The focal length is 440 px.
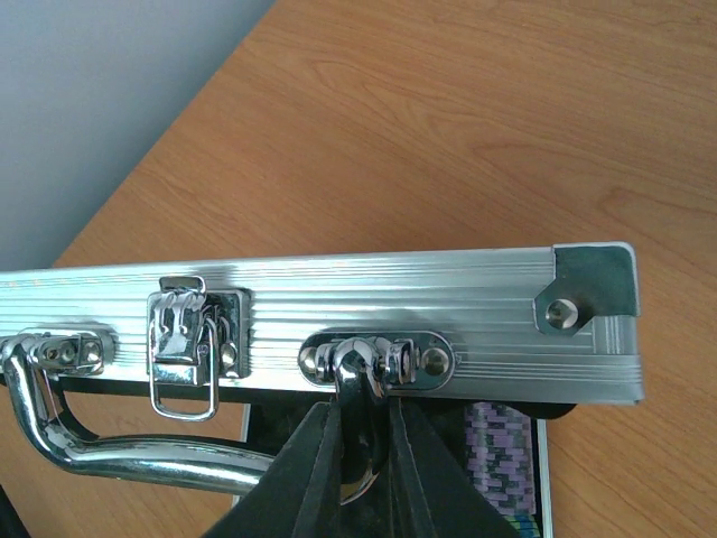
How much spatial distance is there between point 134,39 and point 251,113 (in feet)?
0.511

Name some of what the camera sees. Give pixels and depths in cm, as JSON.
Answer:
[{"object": "chrome handle", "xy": [361, 376], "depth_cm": 8.7}]

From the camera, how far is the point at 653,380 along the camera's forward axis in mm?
281

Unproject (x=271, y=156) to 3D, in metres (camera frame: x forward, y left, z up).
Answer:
(0.431, 0.086, 0.110)

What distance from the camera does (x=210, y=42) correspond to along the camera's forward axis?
53.4cm

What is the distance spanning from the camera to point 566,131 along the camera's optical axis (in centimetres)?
35.1

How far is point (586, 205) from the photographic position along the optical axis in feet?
1.077

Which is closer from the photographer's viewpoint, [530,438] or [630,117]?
[530,438]

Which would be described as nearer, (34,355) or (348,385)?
(348,385)

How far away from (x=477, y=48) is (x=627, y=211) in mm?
201

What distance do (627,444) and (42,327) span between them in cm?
31.6

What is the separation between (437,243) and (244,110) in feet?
0.851

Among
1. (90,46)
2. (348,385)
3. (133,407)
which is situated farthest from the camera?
(90,46)

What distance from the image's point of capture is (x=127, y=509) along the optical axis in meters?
0.356

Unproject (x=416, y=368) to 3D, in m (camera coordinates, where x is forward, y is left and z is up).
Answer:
(0.095, -0.012, -0.022)

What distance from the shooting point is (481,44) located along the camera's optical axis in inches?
15.85

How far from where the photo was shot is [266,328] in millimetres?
109

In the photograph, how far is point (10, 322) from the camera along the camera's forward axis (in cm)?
13.4
